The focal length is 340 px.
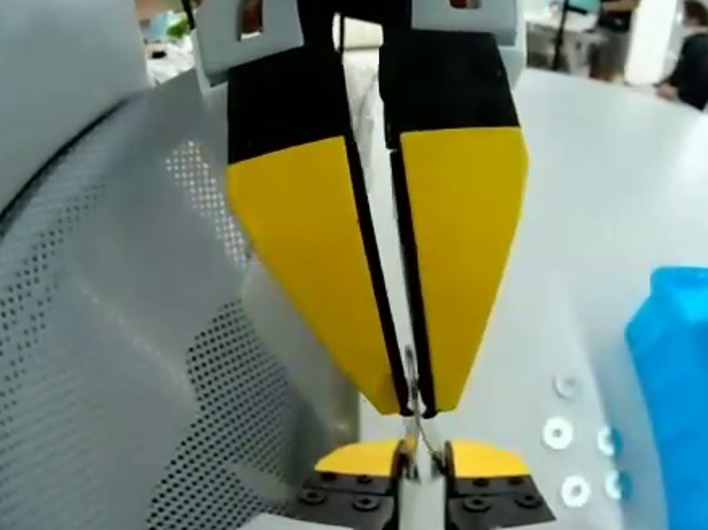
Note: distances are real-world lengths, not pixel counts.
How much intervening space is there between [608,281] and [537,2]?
3575mm

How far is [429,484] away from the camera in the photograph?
5.23 inches

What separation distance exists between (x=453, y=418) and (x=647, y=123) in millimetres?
581

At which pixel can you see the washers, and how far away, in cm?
[558,432], 13.5 cm

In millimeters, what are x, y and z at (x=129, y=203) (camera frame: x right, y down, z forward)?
(-108, -28, 136)

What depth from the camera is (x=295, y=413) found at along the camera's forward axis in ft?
0.550

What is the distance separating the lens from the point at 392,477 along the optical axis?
0.240ft

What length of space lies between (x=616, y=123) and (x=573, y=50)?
1.786 metres

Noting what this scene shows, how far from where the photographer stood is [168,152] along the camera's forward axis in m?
0.152

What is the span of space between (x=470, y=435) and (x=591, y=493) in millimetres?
73

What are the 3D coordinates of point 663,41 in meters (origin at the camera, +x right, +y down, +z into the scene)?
(2.624, -2.120, 1.597)

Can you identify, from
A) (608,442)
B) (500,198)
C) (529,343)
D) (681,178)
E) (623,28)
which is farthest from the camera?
(623,28)

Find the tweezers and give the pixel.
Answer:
(413, 416)

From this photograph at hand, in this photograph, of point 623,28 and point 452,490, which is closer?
point 452,490

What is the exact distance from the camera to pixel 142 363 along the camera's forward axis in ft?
0.453

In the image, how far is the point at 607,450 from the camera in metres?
0.121

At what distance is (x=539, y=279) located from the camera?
202 millimetres

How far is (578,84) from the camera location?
19.26 inches

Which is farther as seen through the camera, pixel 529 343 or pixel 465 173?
pixel 529 343
